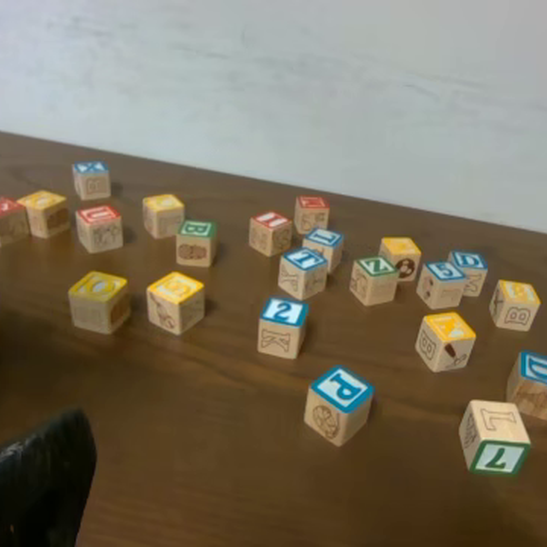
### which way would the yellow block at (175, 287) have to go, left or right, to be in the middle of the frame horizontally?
right

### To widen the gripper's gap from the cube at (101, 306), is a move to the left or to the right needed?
right

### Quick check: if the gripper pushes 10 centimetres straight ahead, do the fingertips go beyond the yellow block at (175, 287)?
no

